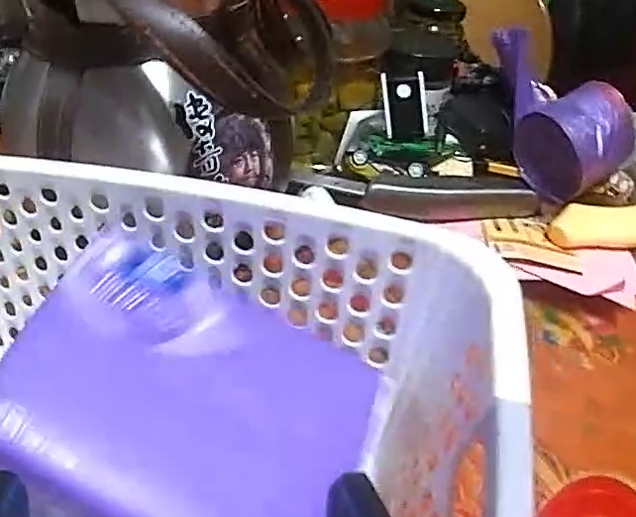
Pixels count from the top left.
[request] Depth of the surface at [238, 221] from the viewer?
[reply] ~21.8 centimeters.
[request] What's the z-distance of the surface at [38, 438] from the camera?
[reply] ~15.5 centimeters.
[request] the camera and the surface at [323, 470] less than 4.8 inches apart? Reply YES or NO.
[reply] NO.
